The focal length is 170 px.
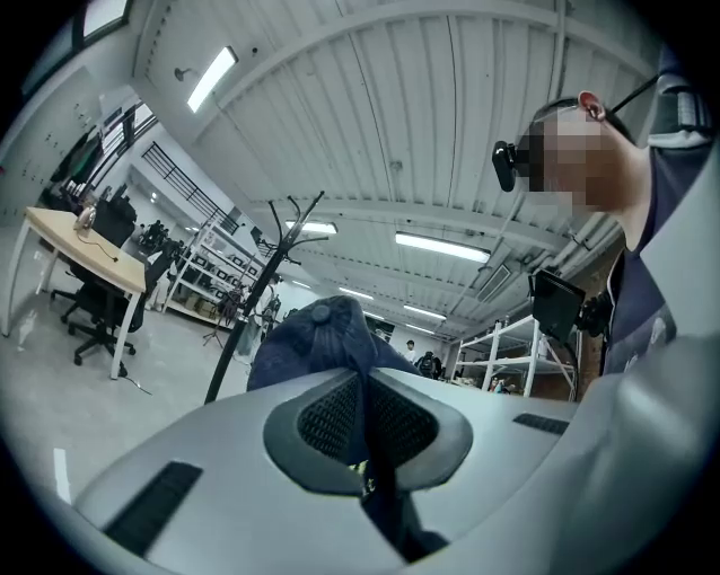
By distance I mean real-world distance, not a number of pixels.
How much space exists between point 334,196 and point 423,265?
1.996 meters

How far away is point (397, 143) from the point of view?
132.6 centimetres

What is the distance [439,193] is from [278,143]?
2.117 metres

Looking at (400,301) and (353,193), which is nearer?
(353,193)

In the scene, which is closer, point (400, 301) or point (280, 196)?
point (280, 196)

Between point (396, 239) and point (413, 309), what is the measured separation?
2.883 metres

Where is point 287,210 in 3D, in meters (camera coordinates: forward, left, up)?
(2.759, 1.301, 1.383)

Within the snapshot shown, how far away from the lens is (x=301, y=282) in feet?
16.892

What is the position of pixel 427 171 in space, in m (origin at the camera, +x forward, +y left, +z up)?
(1.488, -0.691, 1.191)

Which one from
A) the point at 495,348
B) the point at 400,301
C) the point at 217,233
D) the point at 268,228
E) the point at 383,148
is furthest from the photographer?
the point at 400,301

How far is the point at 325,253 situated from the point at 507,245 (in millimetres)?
3768

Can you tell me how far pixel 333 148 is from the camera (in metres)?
1.597

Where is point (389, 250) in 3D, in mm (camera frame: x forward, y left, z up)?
(3115, -559, 687)

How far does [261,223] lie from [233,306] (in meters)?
2.631

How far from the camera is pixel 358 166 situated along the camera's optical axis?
1.734 meters

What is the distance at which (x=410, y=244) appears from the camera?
2109mm

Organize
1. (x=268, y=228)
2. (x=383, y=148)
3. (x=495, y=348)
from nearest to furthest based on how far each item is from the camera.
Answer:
(x=383, y=148)
(x=495, y=348)
(x=268, y=228)

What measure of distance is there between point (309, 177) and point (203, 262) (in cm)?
250.5

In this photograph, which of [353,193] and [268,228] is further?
[268,228]

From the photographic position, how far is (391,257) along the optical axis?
10.846ft

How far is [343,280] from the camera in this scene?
197.31 inches

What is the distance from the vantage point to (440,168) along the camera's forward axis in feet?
4.559

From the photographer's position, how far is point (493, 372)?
176.0 centimetres
